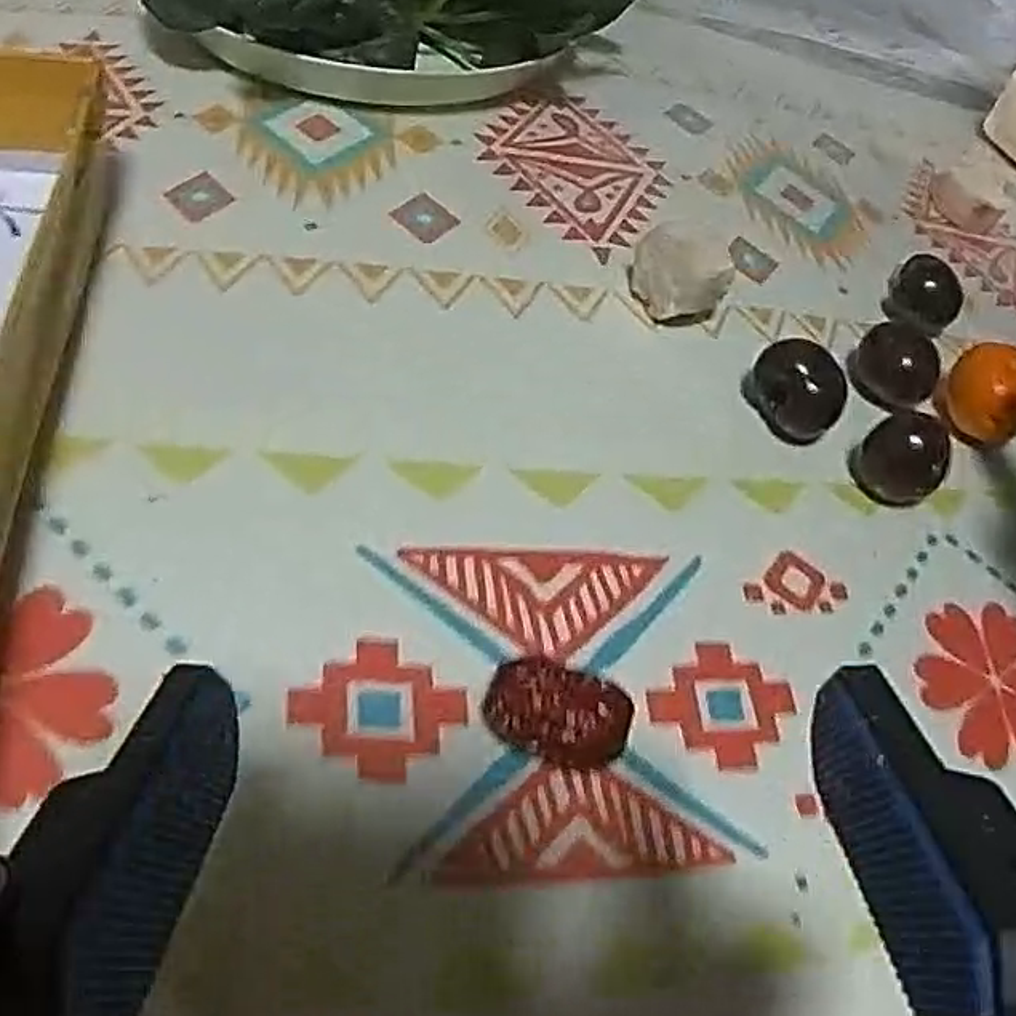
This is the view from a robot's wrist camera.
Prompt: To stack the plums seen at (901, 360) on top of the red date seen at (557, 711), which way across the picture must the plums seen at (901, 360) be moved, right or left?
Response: left

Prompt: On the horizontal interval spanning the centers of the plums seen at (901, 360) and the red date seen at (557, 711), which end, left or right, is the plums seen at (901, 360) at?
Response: right

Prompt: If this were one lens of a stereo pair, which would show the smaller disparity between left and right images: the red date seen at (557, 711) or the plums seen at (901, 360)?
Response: the plums

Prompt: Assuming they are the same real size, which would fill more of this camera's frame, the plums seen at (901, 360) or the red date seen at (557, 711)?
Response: the red date

